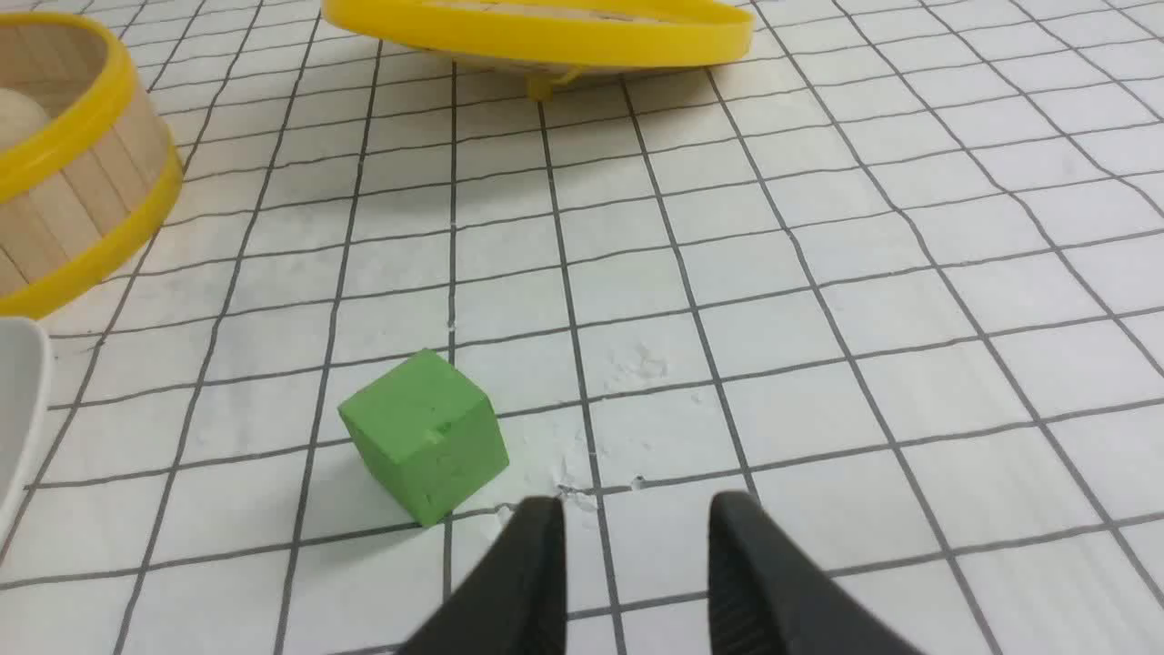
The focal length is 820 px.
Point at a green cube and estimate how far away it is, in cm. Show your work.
Location: (418, 417)
Opposite edges: (385, 376), (472, 492)
Apparent span = sqrt((472 - 385)^2 + (492 - 376)^2) = 145 px
True span ≈ 4.7 cm
Distance = focal length * true span / apparent span = 820 * 4.7 / 145 = 26.6 cm
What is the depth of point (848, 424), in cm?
27.7
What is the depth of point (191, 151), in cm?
46.8
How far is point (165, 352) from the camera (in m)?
0.341
